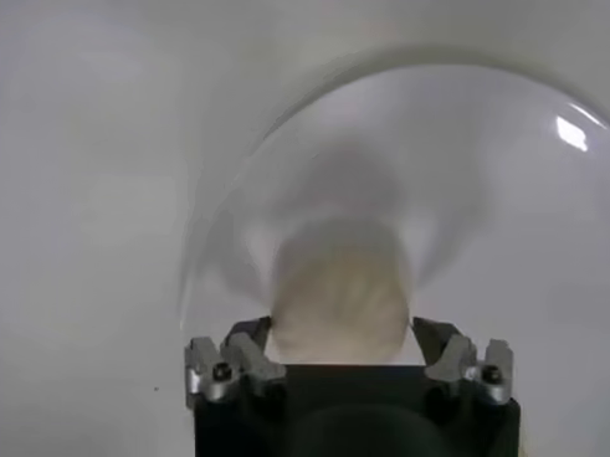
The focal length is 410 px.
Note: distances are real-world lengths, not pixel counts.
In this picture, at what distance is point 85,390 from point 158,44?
21.0 cm

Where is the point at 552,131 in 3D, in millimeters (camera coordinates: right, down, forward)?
(150, -59, 238)

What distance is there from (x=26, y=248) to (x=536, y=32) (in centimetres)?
34.2

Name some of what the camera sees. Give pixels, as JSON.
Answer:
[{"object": "baozi", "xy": [338, 292]}]

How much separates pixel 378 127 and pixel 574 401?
22.1cm

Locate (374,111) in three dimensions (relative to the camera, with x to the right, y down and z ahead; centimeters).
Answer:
(3.9, -6.6, 22.8)

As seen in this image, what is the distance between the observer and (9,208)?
24.3 centimetres

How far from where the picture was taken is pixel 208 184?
0.248 m

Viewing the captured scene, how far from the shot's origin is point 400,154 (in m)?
0.238

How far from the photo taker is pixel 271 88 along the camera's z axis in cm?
24.9

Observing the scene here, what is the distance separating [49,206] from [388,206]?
7.89 inches

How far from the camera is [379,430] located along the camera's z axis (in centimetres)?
12.3

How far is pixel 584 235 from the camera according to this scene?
0.250 metres

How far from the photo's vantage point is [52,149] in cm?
24.4

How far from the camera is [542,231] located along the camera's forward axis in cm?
25.1
